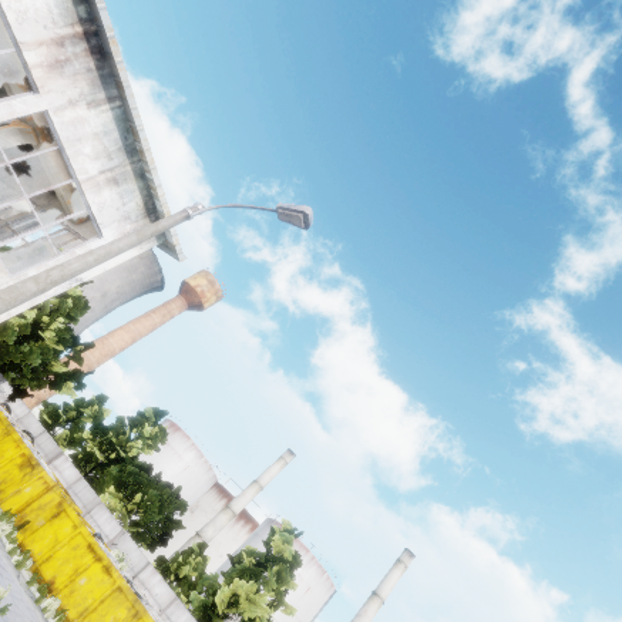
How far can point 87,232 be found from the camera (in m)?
16.0

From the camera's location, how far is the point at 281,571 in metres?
29.1

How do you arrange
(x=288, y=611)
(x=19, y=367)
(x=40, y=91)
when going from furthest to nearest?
(x=19, y=367)
(x=288, y=611)
(x=40, y=91)

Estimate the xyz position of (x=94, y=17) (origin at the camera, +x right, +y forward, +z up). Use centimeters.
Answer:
(-522, 1165, 716)

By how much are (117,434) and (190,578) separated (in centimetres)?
1337

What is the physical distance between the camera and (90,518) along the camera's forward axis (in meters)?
30.7

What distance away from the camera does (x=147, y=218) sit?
15.0 meters

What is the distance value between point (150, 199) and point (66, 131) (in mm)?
3013

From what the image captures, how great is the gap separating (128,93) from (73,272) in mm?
6048

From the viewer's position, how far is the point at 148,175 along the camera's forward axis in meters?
14.2

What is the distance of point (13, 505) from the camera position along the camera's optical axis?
25.0 metres

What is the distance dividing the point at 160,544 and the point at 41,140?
32.1 m

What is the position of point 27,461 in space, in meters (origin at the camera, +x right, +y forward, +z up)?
(-15.33, 26.03, -8.27)

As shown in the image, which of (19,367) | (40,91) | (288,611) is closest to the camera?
(40,91)

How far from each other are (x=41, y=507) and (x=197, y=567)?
663 inches

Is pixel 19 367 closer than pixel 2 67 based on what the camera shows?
No

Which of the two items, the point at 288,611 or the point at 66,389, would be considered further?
the point at 66,389

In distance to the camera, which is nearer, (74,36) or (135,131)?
(74,36)

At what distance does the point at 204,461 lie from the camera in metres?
70.2

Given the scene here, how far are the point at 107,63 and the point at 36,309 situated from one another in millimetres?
24026

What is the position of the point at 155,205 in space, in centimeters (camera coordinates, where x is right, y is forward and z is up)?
(-489, 1504, 337)

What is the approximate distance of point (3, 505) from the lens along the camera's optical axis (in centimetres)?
2463

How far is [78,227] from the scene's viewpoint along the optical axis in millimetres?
16357
